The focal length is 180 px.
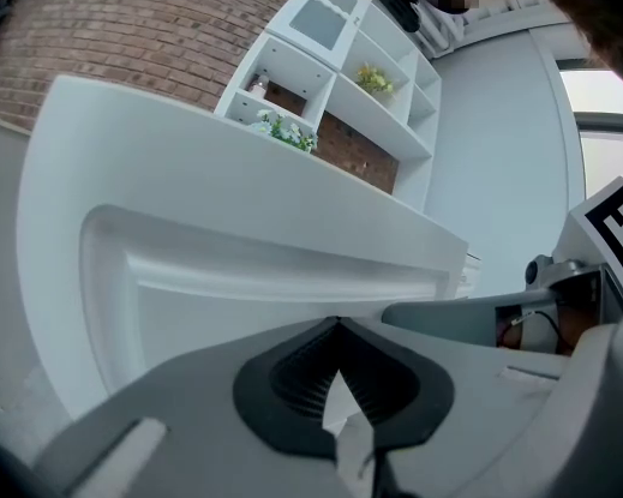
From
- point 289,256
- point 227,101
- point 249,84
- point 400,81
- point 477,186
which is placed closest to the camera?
point 289,256

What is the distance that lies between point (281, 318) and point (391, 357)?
65mm

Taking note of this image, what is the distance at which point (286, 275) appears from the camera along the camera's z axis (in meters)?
0.11

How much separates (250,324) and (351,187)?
9.8cm

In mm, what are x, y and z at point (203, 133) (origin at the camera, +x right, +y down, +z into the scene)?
(-50, -50, 68)

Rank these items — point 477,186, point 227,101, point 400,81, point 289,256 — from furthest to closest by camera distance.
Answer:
point 477,186
point 400,81
point 227,101
point 289,256

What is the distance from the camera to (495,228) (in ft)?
2.46

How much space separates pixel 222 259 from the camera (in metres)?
0.09

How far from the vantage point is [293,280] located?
108 millimetres

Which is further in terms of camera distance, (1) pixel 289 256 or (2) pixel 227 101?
(2) pixel 227 101

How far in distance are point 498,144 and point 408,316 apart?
1478 mm

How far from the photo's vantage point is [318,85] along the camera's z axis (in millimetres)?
556

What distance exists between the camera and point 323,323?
10.4cm

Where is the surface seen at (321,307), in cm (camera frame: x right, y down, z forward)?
(0.6, 3.7, 11.3)

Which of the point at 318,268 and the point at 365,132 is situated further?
the point at 365,132

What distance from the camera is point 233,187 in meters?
0.08

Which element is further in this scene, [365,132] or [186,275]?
[365,132]

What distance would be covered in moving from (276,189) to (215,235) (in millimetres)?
38

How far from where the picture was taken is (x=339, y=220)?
4.04 inches

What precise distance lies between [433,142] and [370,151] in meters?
0.40

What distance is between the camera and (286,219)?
9.4cm

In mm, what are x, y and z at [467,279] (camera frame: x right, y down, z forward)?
(515, 114, 476)

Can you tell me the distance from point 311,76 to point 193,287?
2.597 feet
